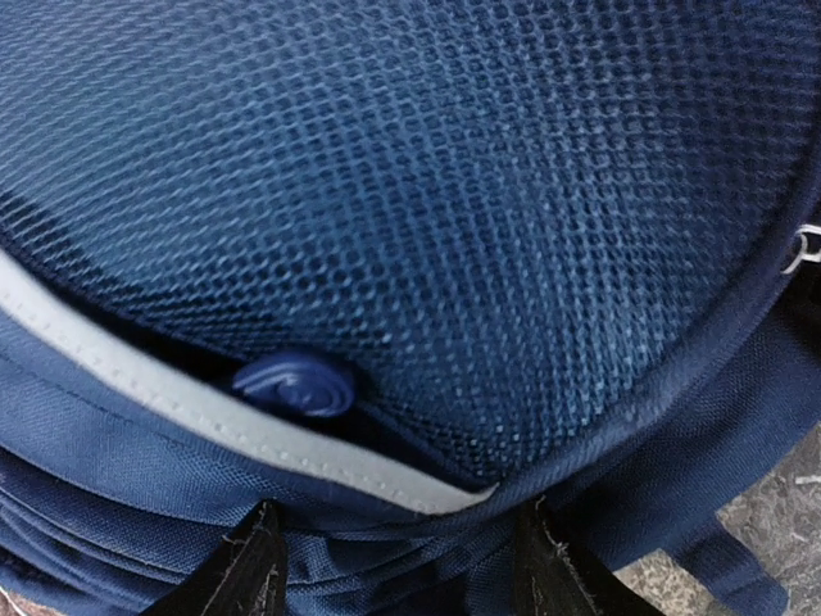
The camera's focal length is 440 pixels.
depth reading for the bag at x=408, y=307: 7.2 cm
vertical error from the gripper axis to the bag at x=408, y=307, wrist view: Up: 5.6 cm
